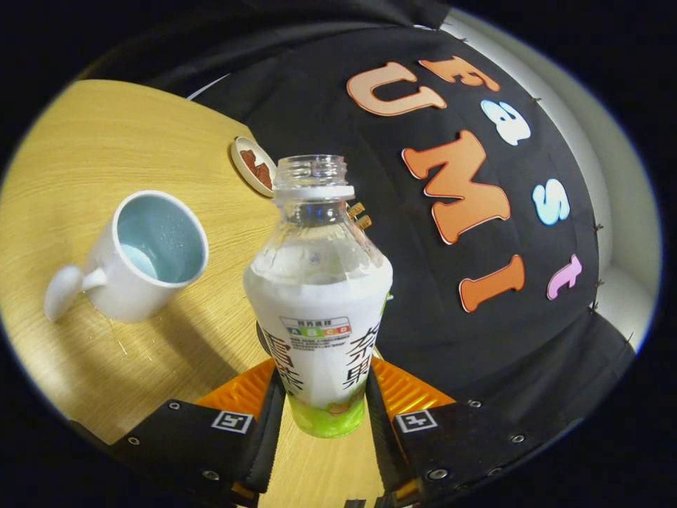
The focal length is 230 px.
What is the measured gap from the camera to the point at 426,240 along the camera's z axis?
0.692 meters

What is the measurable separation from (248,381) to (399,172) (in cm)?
71.5

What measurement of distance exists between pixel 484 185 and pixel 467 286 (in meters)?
0.399

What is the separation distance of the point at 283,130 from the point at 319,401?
0.855 meters

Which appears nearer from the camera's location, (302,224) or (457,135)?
(302,224)

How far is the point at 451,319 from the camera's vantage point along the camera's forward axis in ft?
2.409

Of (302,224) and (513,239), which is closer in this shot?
(302,224)

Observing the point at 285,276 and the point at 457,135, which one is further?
the point at 457,135

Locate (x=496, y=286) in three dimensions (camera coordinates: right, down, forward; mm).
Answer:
(572, 128, 688)

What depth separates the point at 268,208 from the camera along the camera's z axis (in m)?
0.565

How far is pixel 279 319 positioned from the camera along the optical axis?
0.077m

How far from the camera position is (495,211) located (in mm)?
636

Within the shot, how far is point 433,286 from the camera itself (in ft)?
2.363

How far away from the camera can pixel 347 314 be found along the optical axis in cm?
7.6

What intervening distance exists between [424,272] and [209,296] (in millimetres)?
637

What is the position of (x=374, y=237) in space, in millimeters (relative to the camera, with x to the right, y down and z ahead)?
(112, -60, 716)

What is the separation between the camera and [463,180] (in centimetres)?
63.4
